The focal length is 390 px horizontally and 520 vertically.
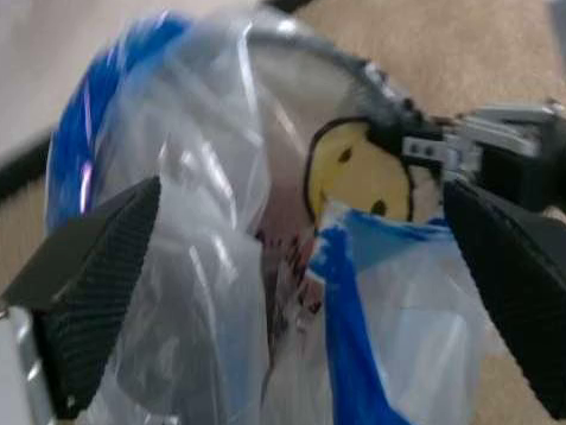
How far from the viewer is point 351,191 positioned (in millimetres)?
291

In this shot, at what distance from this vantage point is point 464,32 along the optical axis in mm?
738

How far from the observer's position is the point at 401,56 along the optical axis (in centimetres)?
69.8

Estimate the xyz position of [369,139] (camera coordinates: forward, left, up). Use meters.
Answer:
(0.289, -0.065, 0.041)

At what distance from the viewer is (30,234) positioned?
0.48 metres

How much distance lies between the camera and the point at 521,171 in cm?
22.6

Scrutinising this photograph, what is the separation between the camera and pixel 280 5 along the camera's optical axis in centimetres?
64.7

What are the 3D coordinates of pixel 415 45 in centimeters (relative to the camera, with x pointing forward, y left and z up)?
(71.3, -24.7, 23.2)

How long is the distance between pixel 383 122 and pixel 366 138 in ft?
0.05

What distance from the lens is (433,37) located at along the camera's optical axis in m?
0.72

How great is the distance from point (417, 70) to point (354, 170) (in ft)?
1.53

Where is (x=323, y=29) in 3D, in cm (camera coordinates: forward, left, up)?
(70.8, -7.5, 25.5)

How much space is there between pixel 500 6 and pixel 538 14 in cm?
7.5

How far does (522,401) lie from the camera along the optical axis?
0.48m

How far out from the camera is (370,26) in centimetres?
72.1
